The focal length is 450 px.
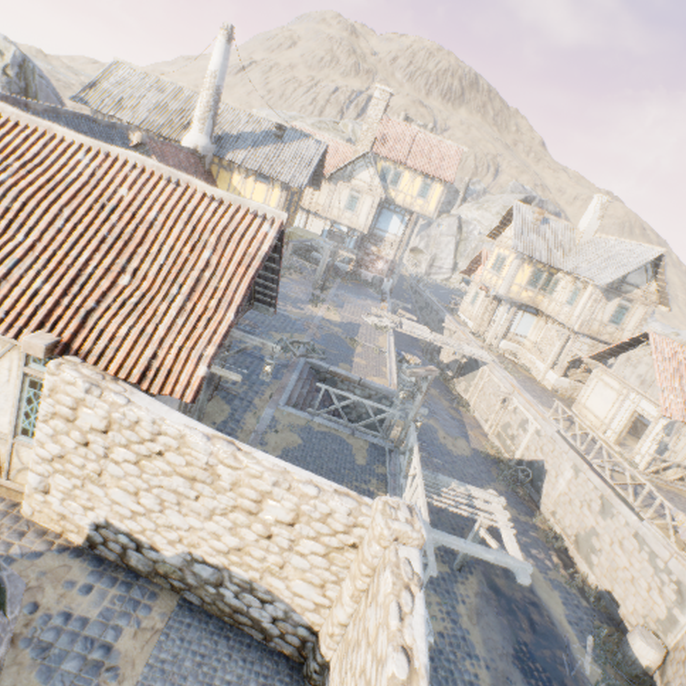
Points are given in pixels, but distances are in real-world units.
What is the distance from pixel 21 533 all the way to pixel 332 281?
1121 inches

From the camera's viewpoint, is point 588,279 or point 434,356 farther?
point 434,356

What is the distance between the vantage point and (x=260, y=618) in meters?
7.34

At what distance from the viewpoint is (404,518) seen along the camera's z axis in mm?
6260

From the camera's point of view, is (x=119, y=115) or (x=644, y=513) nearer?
(x=644, y=513)

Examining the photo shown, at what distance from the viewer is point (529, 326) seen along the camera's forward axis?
106ft

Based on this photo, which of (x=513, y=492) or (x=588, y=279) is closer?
(x=513, y=492)

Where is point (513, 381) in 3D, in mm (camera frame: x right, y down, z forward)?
(10072, 2253, 26434)

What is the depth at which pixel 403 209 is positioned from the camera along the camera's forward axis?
36887 mm

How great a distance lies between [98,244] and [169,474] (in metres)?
4.41

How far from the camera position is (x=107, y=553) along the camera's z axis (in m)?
7.82

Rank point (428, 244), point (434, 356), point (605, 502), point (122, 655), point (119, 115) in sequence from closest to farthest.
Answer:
point (122, 655) < point (605, 502) < point (119, 115) < point (434, 356) < point (428, 244)

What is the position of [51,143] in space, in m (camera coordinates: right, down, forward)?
(-5.81, -3.99, 9.16)

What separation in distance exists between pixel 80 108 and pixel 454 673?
284 ft

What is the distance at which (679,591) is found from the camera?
1417 cm

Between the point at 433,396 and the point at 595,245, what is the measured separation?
14678mm

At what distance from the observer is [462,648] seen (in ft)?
41.5

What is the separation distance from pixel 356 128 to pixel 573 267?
5188cm

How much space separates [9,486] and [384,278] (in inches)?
1291

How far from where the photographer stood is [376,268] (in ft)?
127

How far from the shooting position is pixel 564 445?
2057 centimetres

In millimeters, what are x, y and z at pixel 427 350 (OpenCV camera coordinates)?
(7094, 596, 37713)

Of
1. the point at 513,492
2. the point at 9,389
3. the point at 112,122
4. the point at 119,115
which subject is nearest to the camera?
the point at 9,389
